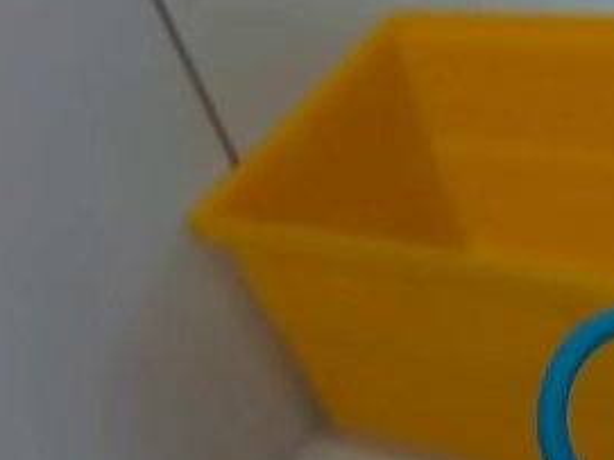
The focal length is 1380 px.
Is the spot at pixel [438, 114] located more distant from the camera compared to the spot at pixel [114, 307]? Answer yes or no. -> Yes.
How far off is the yellow trash can seen at [612, 234] from whoever took this picture? No need to be exact. -> 56cm.
Can you tell how far the spot at pixel [506, 420] is from the camera? No need to be exact. -> 48cm.
Determine whether the spot at pixel [334, 365] is positioned at a distance of less than 130cm from the camera. Answer yes or no. -> Yes.
Measure the spot at pixel [334, 365] to the yellow trash can seen at [612, 234], straight line. No need to be exact. -> 13cm.
